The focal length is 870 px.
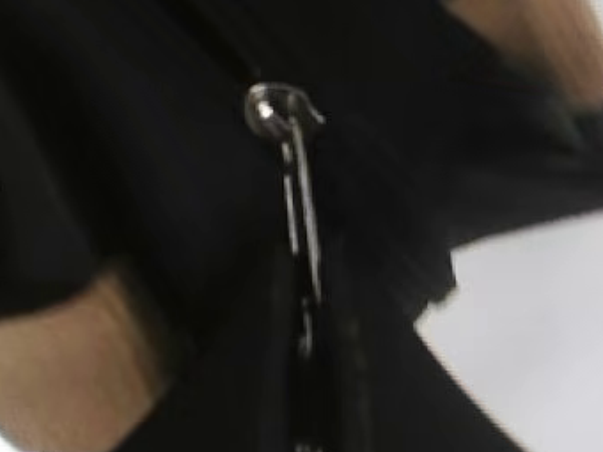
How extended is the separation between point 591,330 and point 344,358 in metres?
0.25

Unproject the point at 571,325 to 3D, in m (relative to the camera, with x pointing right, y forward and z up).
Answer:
(0.097, 0.318, -0.035)

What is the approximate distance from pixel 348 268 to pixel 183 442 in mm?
39

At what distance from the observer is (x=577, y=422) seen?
0.32m

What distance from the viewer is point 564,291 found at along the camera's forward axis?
316mm

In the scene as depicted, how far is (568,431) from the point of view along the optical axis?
0.33 metres

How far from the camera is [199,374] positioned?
0.290ft

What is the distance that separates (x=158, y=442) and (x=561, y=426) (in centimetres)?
27.4

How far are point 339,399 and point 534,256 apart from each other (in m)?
0.24

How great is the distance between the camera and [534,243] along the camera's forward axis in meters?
0.31

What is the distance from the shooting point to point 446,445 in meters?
0.08

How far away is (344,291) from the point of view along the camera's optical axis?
0.10m

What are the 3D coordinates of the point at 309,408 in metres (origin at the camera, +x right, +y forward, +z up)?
(0.001, 0.115, -0.023)

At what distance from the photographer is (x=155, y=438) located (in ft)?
0.26

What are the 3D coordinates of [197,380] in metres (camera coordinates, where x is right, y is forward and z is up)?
(-0.010, 0.087, -0.015)

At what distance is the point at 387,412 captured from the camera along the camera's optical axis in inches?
3.18
